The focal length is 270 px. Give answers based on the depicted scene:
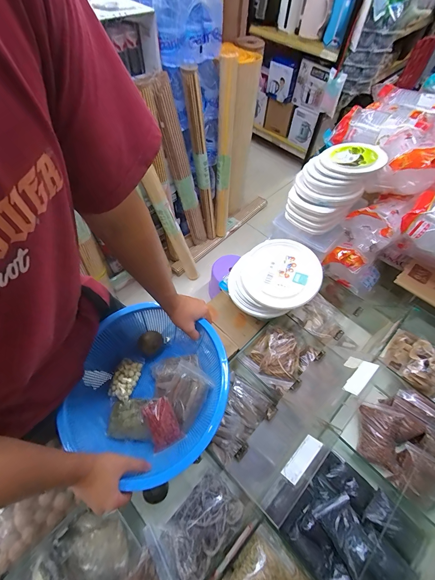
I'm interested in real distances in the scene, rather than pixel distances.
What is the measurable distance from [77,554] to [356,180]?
99.0 centimetres

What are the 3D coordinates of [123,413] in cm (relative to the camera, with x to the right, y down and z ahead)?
(-20.9, 27.5, 59.2)

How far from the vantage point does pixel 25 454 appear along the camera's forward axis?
0.345 m

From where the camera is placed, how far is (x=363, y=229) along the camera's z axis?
0.713 m

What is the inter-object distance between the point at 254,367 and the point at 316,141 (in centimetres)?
181.5

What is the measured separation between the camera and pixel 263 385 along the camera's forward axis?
0.717 meters

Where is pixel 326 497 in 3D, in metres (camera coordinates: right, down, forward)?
(0.215, 0.410, 0.525)

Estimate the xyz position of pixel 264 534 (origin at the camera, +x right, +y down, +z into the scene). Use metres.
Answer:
(0.085, 0.437, 0.477)

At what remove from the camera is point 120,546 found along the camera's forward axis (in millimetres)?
522

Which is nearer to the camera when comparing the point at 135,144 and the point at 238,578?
the point at 135,144

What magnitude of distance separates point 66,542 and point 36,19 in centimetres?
78.0

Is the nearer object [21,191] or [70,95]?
[21,191]

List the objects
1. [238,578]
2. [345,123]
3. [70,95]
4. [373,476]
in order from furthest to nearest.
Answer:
[345,123] → [373,476] → [238,578] → [70,95]

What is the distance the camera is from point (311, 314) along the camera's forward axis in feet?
2.803

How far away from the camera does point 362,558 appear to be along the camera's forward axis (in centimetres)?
44.6

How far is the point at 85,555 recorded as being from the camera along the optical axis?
1.680 ft

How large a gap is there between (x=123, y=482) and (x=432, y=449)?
58.9cm

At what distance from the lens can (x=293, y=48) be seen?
1.704 m

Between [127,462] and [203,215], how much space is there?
1381 millimetres

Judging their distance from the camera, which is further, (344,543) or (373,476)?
(373,476)

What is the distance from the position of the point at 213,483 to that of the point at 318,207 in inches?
26.88

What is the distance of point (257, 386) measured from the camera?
2.388 feet

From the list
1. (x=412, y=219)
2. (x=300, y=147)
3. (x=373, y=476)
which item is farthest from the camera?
(x=300, y=147)
